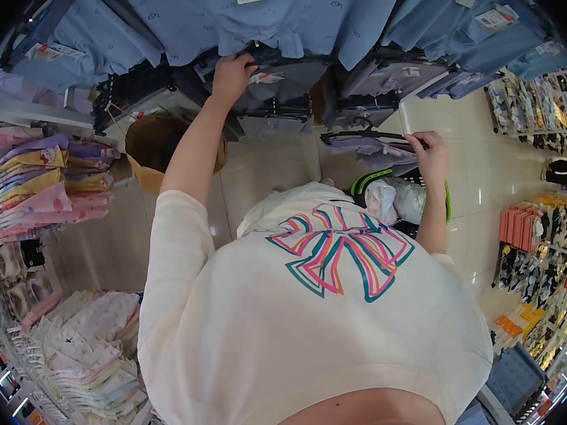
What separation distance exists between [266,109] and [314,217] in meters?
0.674

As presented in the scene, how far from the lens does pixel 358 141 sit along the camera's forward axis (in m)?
0.489

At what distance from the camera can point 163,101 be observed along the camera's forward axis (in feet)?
1.396

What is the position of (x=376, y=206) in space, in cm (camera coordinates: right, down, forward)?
(41.6, -3.1, 91.5)

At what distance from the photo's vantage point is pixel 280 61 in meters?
0.377

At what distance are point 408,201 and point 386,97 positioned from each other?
19.36 inches

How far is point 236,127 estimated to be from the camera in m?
0.992

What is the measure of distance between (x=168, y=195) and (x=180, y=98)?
0.352 metres

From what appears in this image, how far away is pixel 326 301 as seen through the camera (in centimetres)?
16.6

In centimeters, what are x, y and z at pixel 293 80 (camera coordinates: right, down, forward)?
(2.6, -34.3, 48.7)

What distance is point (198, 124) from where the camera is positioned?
0.969ft

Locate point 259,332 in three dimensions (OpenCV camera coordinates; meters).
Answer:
(-0.018, 0.092, 0.149)

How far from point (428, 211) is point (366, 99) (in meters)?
0.597

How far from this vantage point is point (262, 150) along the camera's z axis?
121.5 centimetres

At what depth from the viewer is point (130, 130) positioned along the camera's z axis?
16.32 inches

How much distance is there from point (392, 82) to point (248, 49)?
0.460 metres

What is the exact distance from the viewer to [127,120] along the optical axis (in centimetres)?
41.6
